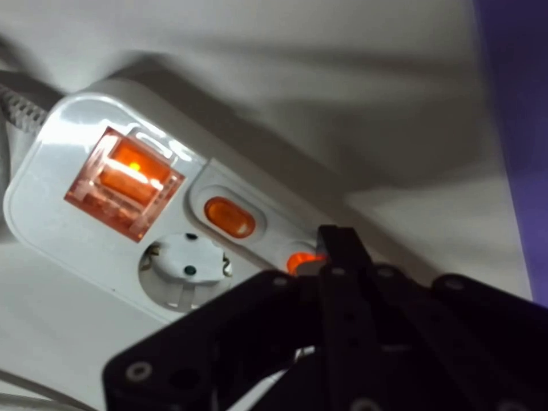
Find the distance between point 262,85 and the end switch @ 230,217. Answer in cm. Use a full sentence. Point 262,85 and the end switch @ 230,217 sit about 6.2 cm from each other.
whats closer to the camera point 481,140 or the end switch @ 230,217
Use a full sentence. Between point 481,140 and the end switch @ 230,217, the one that comes first in depth is the end switch @ 230,217.
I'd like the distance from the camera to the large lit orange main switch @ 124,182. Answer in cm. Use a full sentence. Measured from the camera, the large lit orange main switch @ 124,182 is 15.7 cm away.
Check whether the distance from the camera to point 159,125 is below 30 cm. yes
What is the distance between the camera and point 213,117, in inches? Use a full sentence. From where the picture was taken, point 213,117 is about 7.4 in away.
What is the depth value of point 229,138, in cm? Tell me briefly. The distance from the camera to point 229,138 is 19.3 cm.
